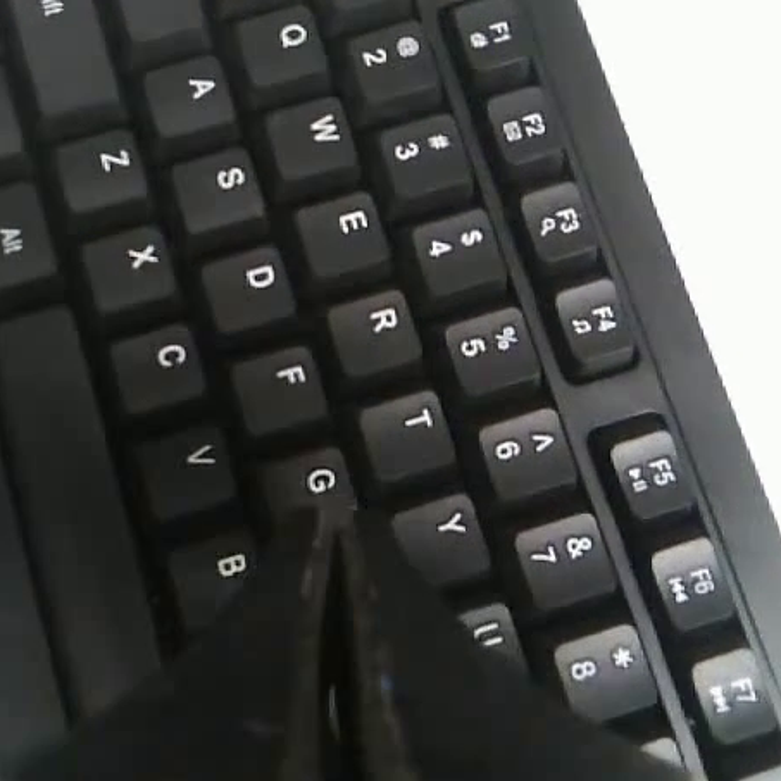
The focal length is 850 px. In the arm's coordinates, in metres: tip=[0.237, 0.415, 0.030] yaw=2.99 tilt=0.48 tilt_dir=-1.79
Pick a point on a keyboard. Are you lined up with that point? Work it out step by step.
Keyboard: at (219, 266)
Going straight down, the gripper lands at: (325, 597)
Offset right in the picture ~ -0.020 m
Offset up in the picture ~ 0.057 m
Picture right, in the arm's axes = (cos(yaw), sin(yaw)) = (cos(2.99), sin(2.99)) = (-0.989, 0.151)
Picture up, in the arm's axes = (-sin(yaw), cos(yaw)) = (-0.151, -0.989)
Move = offset right * picture right + offset up * picture up = -0.020 * (-0.989, 0.151) + 0.057 * (-0.151, -0.989) = (0.011, -0.059) m
Goal = tip + move = (0.237, 0.415) + (0.011, -0.059) = (0.248, 0.356) m
Length of the move = sqrt(0.011**2 + (-0.059)**2) = 0.060 m
Lined up (within 0.02 m)? 0.060 >= 0.02, so no
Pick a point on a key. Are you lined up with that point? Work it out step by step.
Key: at (62, 50)
Going straight down, the gripper lands at: (325, 597)
Offset right in the picture ~ -0.050 m
Offset up in the picture ~ 0.097 m
Picture right, in the arm's axes = (cos(yaw), sin(yaw)) = (cos(2.99), sin(2.99)) = (-0.989, 0.151)
Picture up, in the arm's axes = (-sin(yaw), cos(yaw)) = (-0.151, -0.989)
Move = offset right * picture right + offset up * picture up = -0.050 * (-0.989, 0.151) + 0.097 * (-0.151, -0.989) = (0.035, -0.103) m
Goal = tip + move = (0.237, 0.415) + (0.035, -0.103) = (0.272, 0.312) m
Length of the move = sqrt(0.035**2 + (-0.103)**2) = 0.109 m
Lined up (within 0.02 m)? 0.109 >= 0.02, so no
